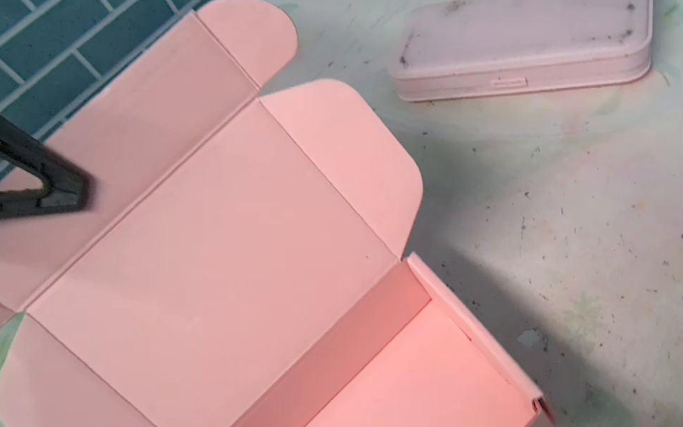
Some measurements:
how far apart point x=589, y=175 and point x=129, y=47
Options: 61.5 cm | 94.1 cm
61.5 cm
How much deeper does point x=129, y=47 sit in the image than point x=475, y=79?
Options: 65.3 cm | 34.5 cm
34.5 cm
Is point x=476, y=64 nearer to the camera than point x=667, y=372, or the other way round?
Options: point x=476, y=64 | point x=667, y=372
point x=667, y=372
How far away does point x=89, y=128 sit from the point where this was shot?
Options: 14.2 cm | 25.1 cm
25.1 cm
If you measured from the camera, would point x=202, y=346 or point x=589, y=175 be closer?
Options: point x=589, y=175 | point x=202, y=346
point x=202, y=346
